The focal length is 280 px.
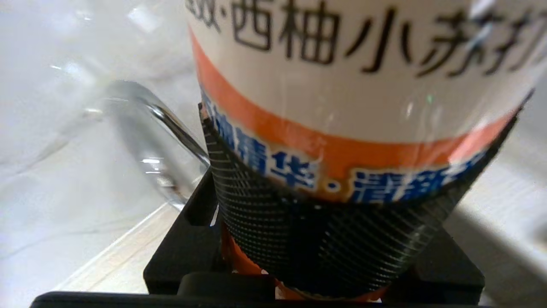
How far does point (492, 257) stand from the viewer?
1.265ft

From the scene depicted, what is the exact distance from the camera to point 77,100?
35.3cm

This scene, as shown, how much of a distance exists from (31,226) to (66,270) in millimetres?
131

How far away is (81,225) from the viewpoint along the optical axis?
457 mm

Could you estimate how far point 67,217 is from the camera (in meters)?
0.433

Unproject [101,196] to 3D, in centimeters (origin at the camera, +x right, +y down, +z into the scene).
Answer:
(-27.9, 6.2, 44.2)

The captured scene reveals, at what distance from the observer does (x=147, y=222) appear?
1.721ft

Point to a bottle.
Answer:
(358, 85)

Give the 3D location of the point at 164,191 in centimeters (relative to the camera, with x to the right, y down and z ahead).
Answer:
(-19.9, 6.2, 50.1)

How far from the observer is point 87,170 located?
0.406 metres

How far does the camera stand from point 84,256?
1.627 feet

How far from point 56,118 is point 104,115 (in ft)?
0.174

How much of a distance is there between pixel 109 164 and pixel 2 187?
12.4 centimetres

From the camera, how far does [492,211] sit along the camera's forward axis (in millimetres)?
402

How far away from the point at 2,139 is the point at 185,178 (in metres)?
0.244
